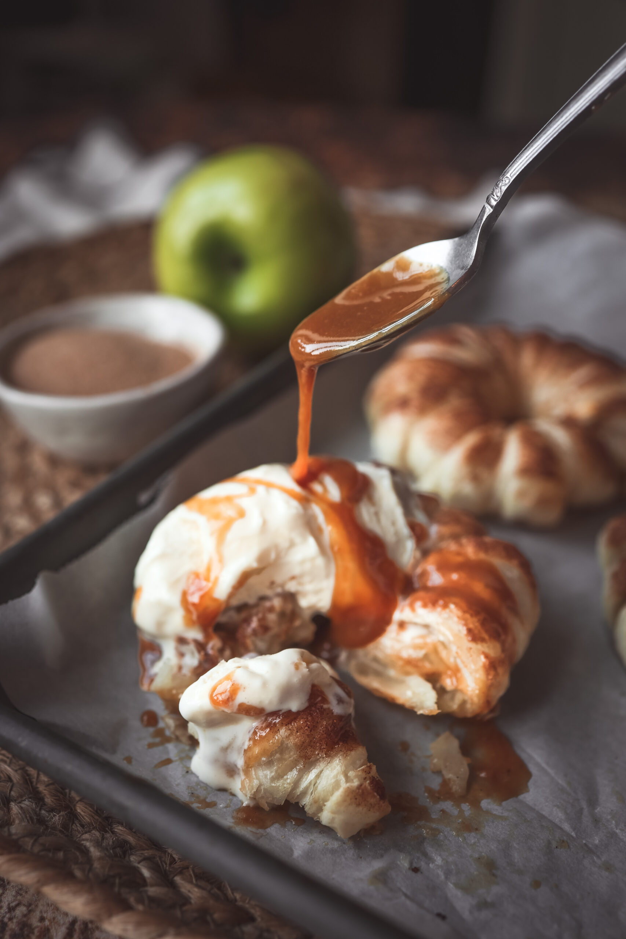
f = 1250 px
distance camera the cinnamon sprinkled pastry at pixel x=284, y=739
Reply in plain English. -> The range from the camera to the cinnamon sprinkled pastry at pixel x=284, y=739 is 31.2 centimetres.
what length is the scoop of vanilla ice cream at pixel x=260, y=545
Reply in plain English. -> The length of the scoop of vanilla ice cream at pixel x=260, y=545 is about 7.6 centimetres.
Not the length, the width: how wide is the green apple? Reply in plain English. -> The green apple has a width of 7.9 centimetres.
